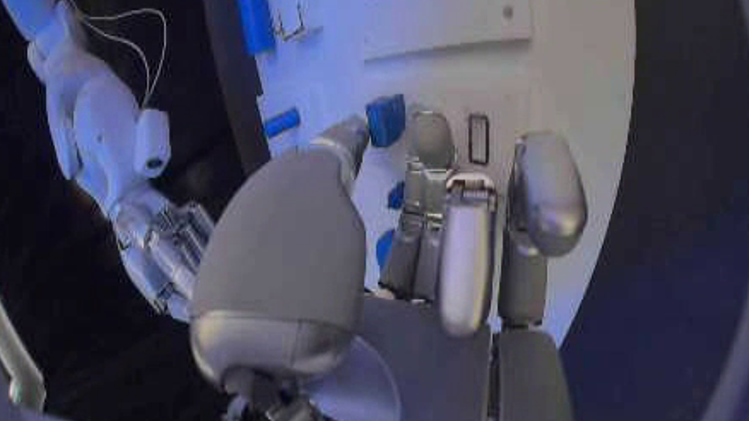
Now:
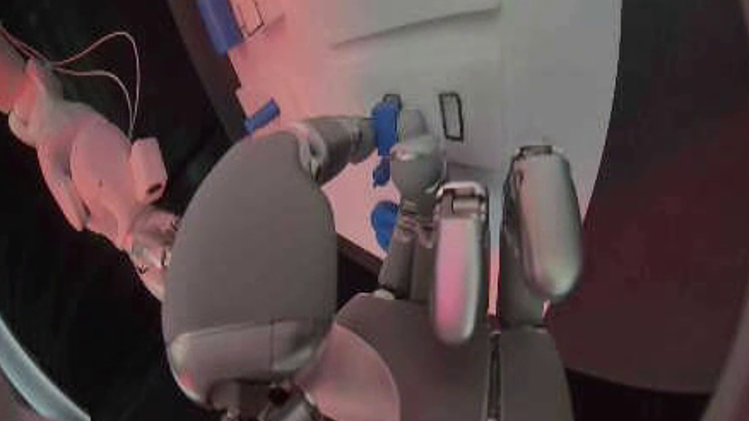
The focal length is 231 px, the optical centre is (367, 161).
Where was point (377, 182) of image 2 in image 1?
[391, 205]
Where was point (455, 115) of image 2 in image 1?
[482, 138]
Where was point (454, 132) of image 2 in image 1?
[479, 156]
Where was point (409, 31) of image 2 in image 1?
[446, 54]
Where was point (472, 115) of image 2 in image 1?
[498, 140]
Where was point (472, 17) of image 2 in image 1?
[505, 47]
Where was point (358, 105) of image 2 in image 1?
hidden
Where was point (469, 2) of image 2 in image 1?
[504, 31]
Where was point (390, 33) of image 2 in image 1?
[427, 54]
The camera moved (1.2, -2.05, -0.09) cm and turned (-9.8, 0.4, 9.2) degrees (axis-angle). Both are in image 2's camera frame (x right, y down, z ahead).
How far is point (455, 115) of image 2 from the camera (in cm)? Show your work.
Same point in image 1: (482, 138)
Lens distortion: too large to triangulate
Depth by eye ≈ 11.5 cm
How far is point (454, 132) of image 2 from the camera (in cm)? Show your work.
Same point in image 1: (479, 156)
Lens distortion: too large to triangulate
Depth by eye ≈ 12.1 cm
